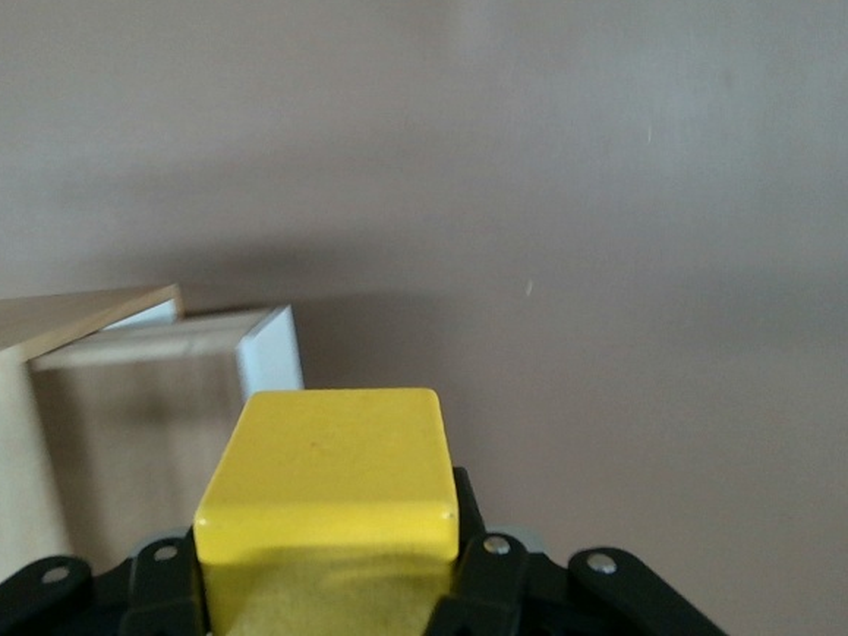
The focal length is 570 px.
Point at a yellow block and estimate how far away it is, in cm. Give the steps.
Location: (325, 522)
Endpoints: (196, 512), (456, 512)
Span in pixels = 456 - 196 = 260 px
Physical span ~ 4.9 cm
Depth = focal length * physical span / span in pixels = 570 * 4.9 / 260 = 10.7 cm
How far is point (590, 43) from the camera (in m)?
0.44
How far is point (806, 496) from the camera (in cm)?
47.8
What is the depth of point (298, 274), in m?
0.50
